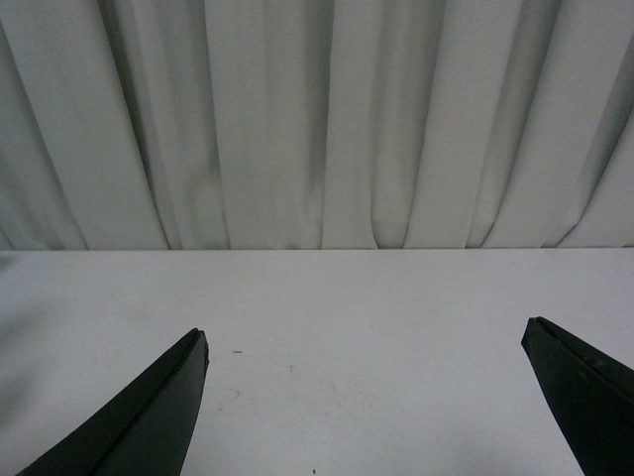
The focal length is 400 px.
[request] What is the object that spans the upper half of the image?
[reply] It is a curtain hanging in vertical folds.
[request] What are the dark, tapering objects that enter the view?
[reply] The gripper's fingers
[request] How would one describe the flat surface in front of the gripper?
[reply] It is a plain, pale surface with a few small dark marks on it.
[request] depth of the spot at 455,293
I need it in cm.
[reply] Approx. 52.4 centimetres
[request] Work out how far the white curtain @ 317,119 is from the camera's viewpoint. I need it in cm.
[reply] Approx. 49.6 centimetres
